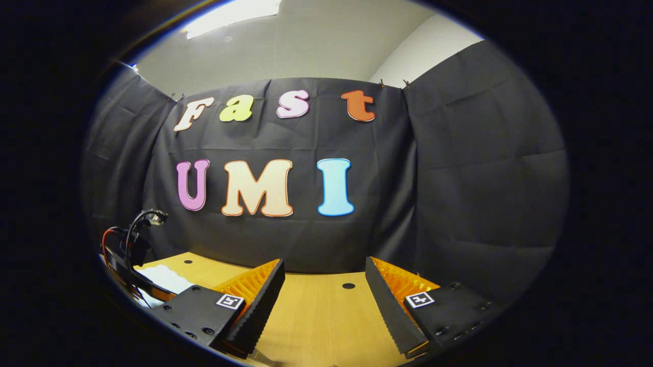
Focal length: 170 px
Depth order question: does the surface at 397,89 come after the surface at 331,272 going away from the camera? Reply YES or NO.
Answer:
YES.
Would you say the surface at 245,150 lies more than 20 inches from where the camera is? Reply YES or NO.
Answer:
YES.
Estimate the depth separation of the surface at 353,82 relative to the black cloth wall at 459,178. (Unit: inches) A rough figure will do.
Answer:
13
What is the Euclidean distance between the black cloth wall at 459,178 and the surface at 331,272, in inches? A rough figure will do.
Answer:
31
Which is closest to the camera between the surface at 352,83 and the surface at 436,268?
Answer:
surface at 436,268
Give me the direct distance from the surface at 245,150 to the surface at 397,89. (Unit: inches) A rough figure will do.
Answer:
46
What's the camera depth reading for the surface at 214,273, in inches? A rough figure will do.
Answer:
21
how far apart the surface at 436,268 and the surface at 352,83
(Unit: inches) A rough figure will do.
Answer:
54
